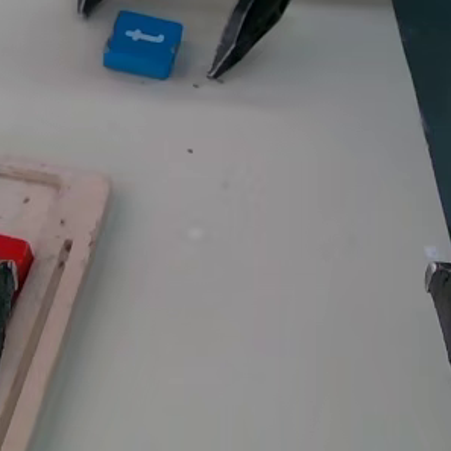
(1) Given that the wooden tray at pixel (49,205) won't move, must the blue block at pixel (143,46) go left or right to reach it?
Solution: left
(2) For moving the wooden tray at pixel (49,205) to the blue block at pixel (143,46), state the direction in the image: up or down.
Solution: up
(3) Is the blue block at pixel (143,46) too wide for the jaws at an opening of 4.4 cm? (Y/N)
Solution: N
